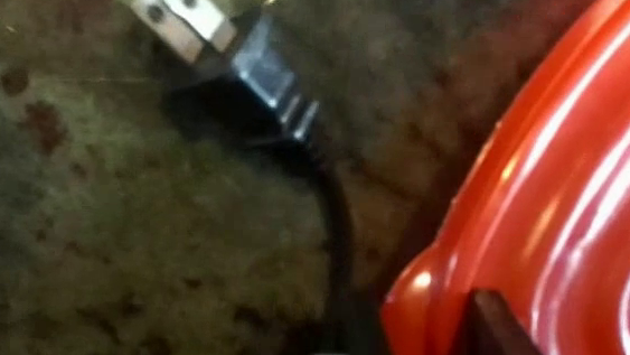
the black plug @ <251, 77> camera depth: 17.0 cm
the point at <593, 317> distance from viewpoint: 18.3 cm
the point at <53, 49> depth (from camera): 17.5 cm
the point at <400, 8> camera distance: 19.7 cm
